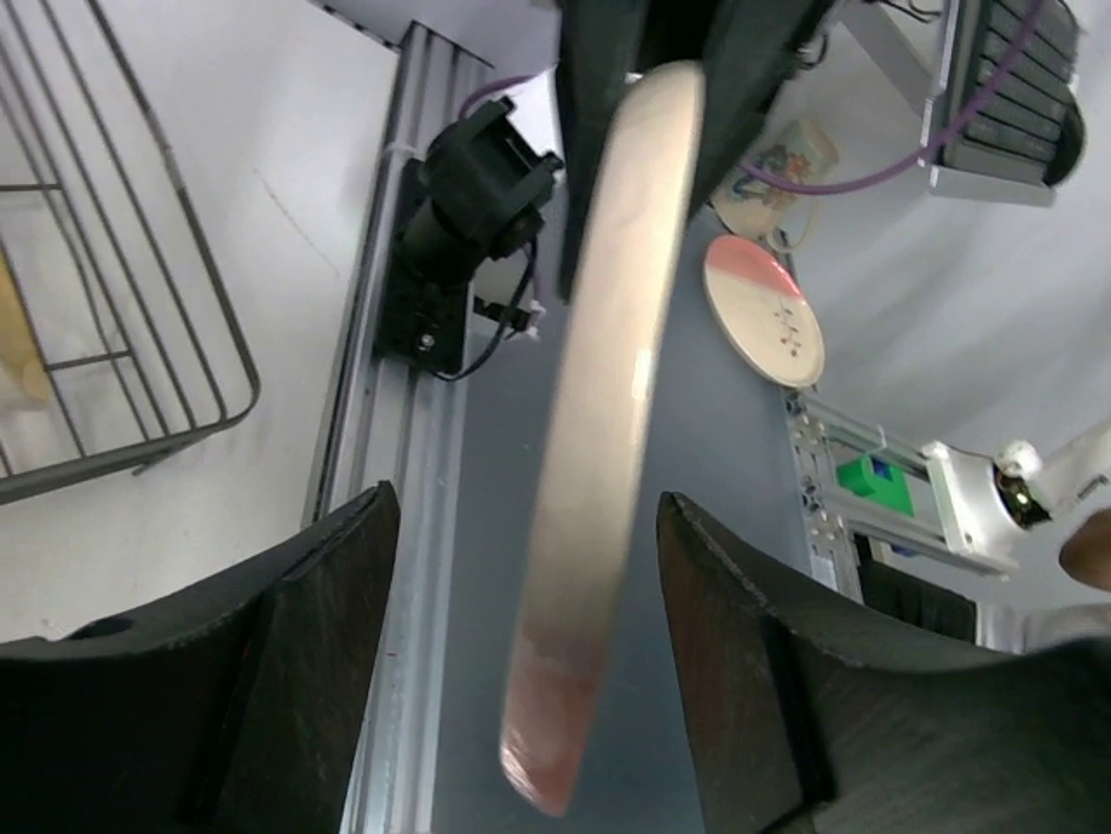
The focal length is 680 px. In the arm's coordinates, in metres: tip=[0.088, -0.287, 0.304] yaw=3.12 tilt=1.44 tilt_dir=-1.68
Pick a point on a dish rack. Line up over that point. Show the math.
Dish rack: pixel (144, 365)
Going straight down, the gripper lands at: (232, 680)
Error right in the image: about -0.091 m
Error up in the image: about 0.165 m
Image right, in the arm's axes = (cos(yaw), sin(yaw)) = (cos(3.12), sin(3.12)) = (-1.000, 0.022)
Image up, in the arm's axes = (-sin(yaw), cos(yaw)) = (-0.022, -1.000)
Move = error right * image right + error up * image up = -0.091 * (-1.000, 0.022) + 0.165 * (-0.022, -1.000) = (0.087, -0.167) m
Goal = tip + move = (0.088, -0.287) + (0.087, -0.167) = (0.175, -0.454) m
Length of the move = sqrt(0.087^2 + (-0.167)^2) = 0.188 m
Lined up before moving (within 0.02 m)? 0.188 >= 0.02, so no
